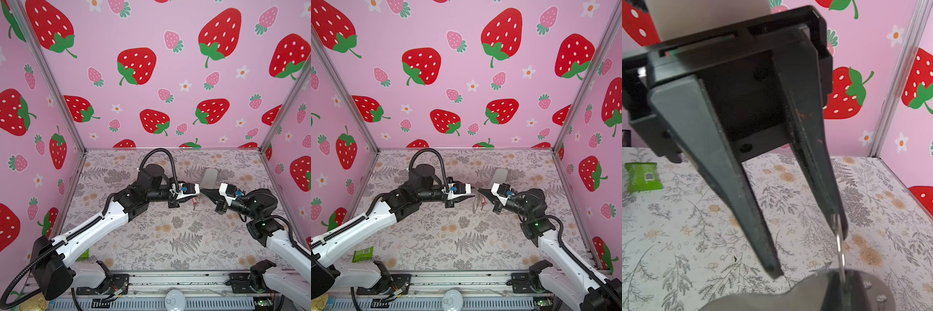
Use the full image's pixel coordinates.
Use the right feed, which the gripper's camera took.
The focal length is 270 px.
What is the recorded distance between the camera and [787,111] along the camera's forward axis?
12.9cm

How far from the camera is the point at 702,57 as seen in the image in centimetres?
12.6

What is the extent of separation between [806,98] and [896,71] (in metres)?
0.815

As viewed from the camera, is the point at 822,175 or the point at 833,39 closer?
the point at 822,175

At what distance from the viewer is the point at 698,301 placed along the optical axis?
42.5cm

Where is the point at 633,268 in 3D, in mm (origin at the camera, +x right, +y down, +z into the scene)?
(-193, 148, 460)

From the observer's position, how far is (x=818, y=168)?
0.356ft

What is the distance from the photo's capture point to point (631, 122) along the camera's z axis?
15.1 centimetres

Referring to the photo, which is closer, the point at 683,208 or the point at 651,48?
the point at 651,48

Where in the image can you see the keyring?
(839, 243)

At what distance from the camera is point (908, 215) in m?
0.638

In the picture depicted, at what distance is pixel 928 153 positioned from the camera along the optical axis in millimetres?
707

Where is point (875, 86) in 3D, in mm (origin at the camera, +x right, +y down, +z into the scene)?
(322, -213, 826)

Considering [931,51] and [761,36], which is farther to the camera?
[931,51]

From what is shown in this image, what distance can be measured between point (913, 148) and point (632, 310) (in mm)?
721

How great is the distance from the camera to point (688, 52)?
0.423ft

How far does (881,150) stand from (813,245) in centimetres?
52.4

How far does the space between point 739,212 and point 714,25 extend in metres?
0.087
